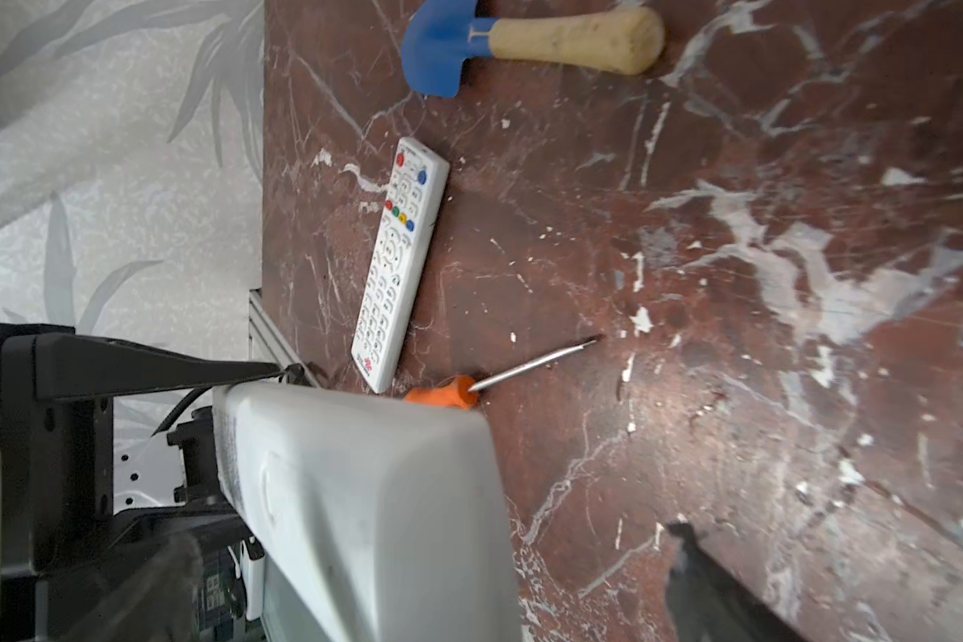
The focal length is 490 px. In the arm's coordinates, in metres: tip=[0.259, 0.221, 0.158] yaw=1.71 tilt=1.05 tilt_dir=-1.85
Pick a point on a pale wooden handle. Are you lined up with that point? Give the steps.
Pale wooden handle: pixel (613, 40)
Spot straight below the gripper: (773, 409)
Offset right in the picture ≈ -0.055 m
Offset up in the picture ≈ 0.130 m
Picture right, in the arm's axes = (cos(yaw), sin(yaw)) = (cos(1.71), sin(1.71)) = (-0.139, 0.990)
Picture up, in the arm's axes = (-sin(yaw), cos(yaw)) = (-0.990, -0.139)
Move = offset right × picture right + offset up × picture up = -0.055 × (-0.139, 0.990) + 0.130 × (-0.990, -0.139) = (-0.121, -0.073) m
New position = tip + move = (0.259, 0.221) + (-0.121, -0.073) = (0.138, 0.148) m
Length of the move = √((-0.121)² + (-0.073)²) = 0.141 m
Lined up (within 0.02 m)? 0.141 ≥ 0.02, so no
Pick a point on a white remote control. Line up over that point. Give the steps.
White remote control: pixel (421, 169)
Spot straight below the gripper: (773, 409)
Offset right in the picture ≈ -0.203 m
Offset up in the picture ≈ 0.097 m
Picture right, in the arm's axes = (cos(yaw), sin(yaw)) = (cos(1.71), sin(1.71)) = (-0.139, 0.990)
Picture up, in the arm's axes = (-sin(yaw), cos(yaw)) = (-0.990, -0.139)
Move = offset right × picture right + offset up × picture up = -0.203 × (-0.139, 0.990) + 0.097 × (-0.990, -0.139) = (-0.068, -0.214) m
New position = tip + move = (0.259, 0.221) + (-0.068, -0.214) = (0.191, 0.007) m
Length of the move = √((-0.068)² + (-0.214)²) = 0.225 m
Already lined up (within 0.02 m)? 0.225 ≥ 0.02, so no
